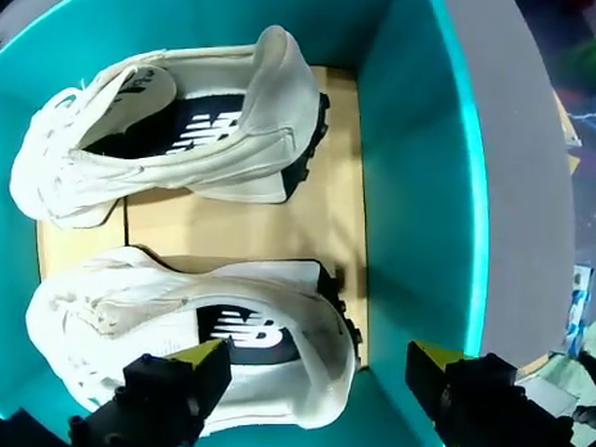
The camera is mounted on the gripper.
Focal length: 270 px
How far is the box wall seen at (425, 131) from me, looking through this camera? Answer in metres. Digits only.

0.121

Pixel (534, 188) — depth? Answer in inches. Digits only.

9.6

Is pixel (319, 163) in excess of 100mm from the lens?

Yes.

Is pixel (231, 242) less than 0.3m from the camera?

Yes.

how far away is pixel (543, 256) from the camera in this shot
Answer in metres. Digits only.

0.245

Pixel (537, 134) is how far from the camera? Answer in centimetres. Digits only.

24.7

